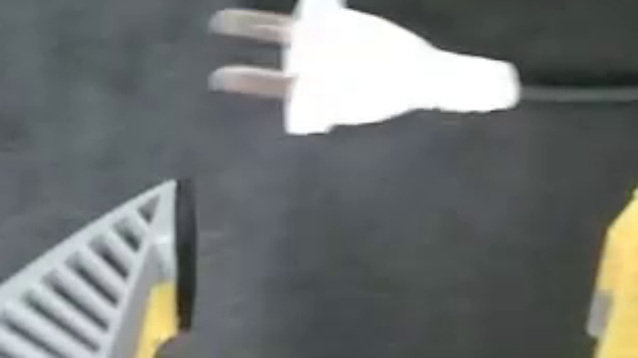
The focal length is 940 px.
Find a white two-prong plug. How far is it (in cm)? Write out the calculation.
Location: (364, 67)
Endpoints: (355, 9), (370, 123)
Size in the image = sqrt((370 - 355)^2 + (123 - 9)^2) = 115 px
Actual size: about 2.1 cm
Depth = focal length * actual size / size in the image = 940 * 2.1 / 115 = 17.2 cm
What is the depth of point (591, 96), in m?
0.181
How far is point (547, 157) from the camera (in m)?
0.187
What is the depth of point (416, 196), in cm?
18.9
